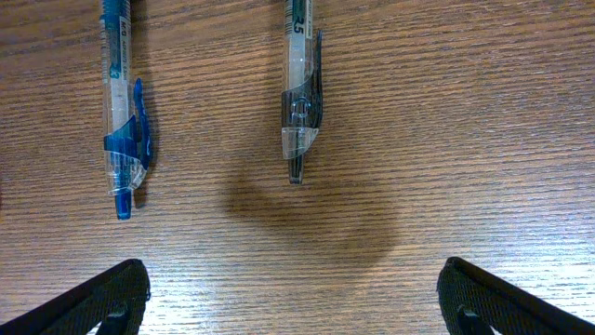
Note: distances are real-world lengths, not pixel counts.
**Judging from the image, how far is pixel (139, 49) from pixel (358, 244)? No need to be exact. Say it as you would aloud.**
five inches

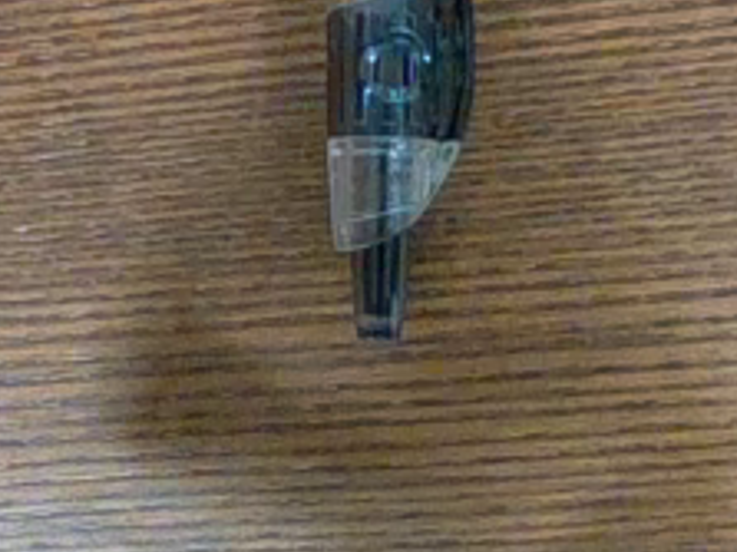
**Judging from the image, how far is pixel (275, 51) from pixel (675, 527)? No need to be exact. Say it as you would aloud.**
three inches

